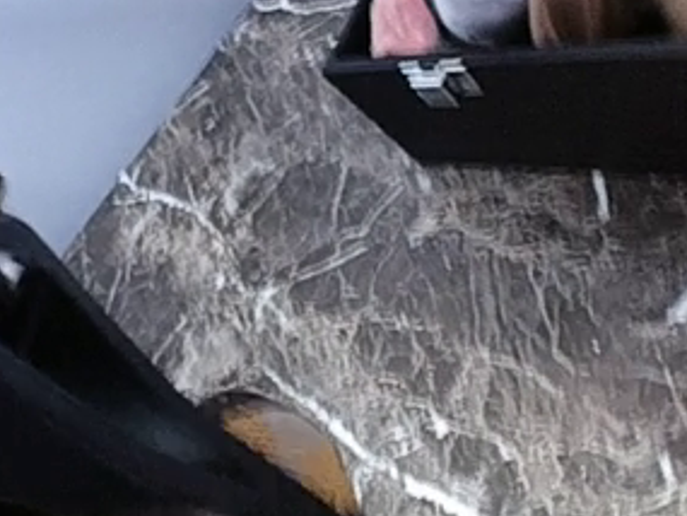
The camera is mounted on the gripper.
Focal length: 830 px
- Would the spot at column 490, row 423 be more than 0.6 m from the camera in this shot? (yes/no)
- no
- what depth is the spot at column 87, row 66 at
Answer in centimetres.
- around 59.4 cm
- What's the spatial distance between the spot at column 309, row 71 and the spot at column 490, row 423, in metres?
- around 0.272 m
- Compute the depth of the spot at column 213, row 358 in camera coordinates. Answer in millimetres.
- around 424 mm
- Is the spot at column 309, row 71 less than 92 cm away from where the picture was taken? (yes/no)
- yes
